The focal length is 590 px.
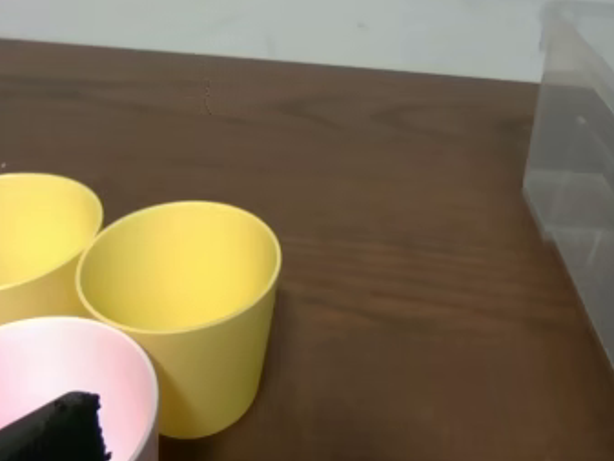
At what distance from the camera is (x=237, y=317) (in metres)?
0.223

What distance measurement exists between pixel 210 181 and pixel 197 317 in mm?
157

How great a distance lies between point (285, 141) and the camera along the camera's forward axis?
0.479 meters

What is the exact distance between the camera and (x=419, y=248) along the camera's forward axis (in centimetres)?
38.2

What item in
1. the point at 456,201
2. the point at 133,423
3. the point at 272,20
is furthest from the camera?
the point at 272,20

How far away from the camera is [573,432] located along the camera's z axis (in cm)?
27.8

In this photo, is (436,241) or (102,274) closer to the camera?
(102,274)

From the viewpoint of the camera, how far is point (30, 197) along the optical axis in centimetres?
28.4

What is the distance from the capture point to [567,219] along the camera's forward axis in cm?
35.4

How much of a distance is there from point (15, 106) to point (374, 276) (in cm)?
33.7

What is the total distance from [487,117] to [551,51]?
17.4 cm

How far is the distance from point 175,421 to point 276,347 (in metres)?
0.072

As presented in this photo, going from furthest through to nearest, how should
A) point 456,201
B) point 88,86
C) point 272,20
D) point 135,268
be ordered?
point 272,20 > point 88,86 > point 456,201 > point 135,268

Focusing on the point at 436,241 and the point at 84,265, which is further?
the point at 436,241

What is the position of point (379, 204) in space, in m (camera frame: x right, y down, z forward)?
(0.052, -0.018, 0.417)

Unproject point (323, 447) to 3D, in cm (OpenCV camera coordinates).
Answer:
(0.8, 9.8, 27.1)

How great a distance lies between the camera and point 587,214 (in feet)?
1.056

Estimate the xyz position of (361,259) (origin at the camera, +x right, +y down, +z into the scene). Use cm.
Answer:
(3.5, 1.8, 37.3)

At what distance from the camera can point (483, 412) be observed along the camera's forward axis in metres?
0.286

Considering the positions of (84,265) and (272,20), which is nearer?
(84,265)

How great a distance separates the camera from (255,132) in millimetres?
490

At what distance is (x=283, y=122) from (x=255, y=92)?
2.44 inches

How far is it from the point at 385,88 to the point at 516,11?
150 mm
